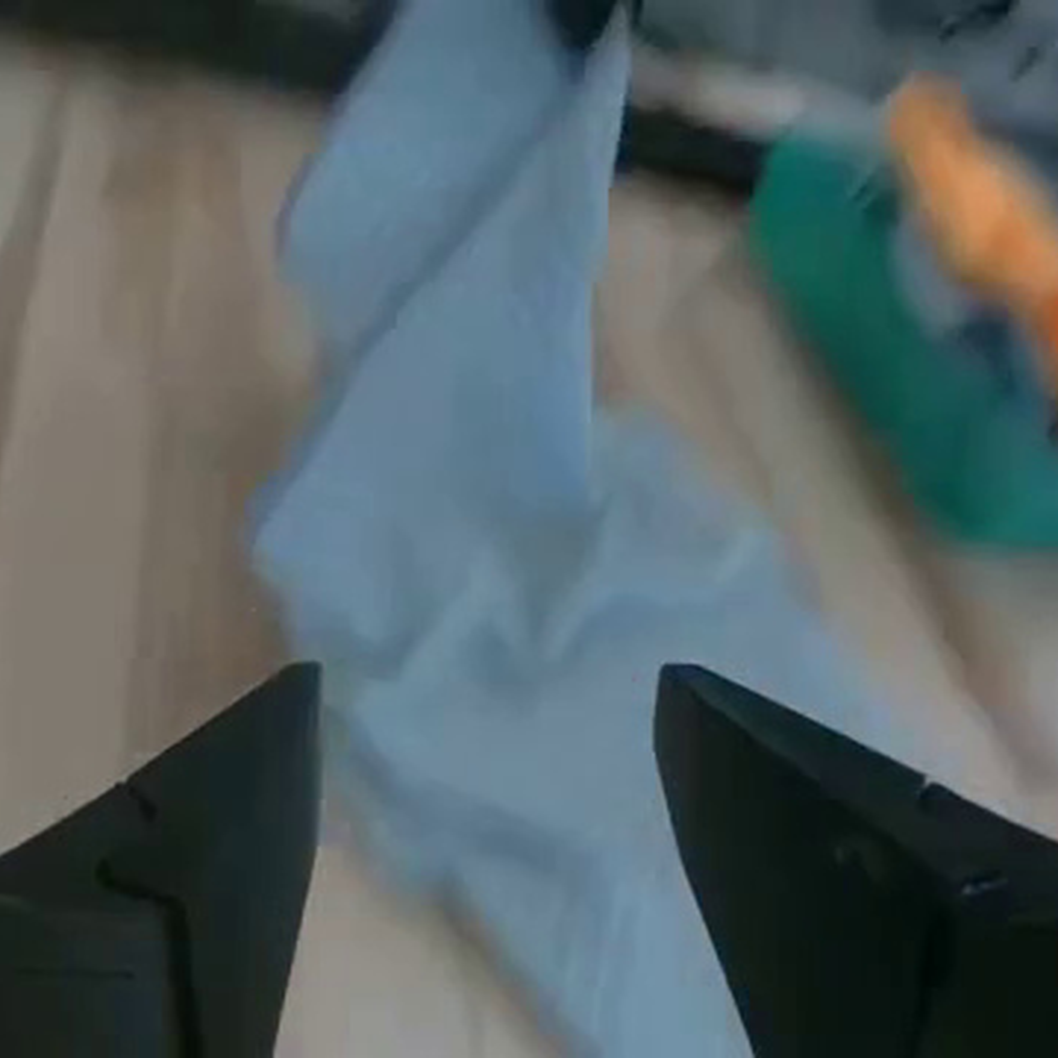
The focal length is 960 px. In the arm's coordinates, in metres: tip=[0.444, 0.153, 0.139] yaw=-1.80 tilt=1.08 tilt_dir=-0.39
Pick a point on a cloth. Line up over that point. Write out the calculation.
Cloth: at (504, 559)
Where the gripper would land: (253, 1013)
Offset right in the image ≈ 0.061 m
Offset up in the image ≈ 0.130 m
Image right, in the arm's axes = (cos(yaw), sin(yaw)) = (cos(-1.80), sin(-1.80)) = (-0.227, -0.974)
Image up, in the arm's axes = (-sin(yaw), cos(yaw)) = (0.974, -0.227)
Move = offset right * image right + offset up * image up = 0.061 * (-0.227, -0.974) + 0.130 * (0.974, -0.227) = (0.113, -0.089) m
New position = tip + move = (0.444, 0.153) + (0.113, -0.089) = (0.557, 0.064) m
Distance to move = sqrt(0.113^2 + (-0.089)^2) = 0.144 m
Lined up already (within 0.02 m)? 0.144 >= 0.02, so no
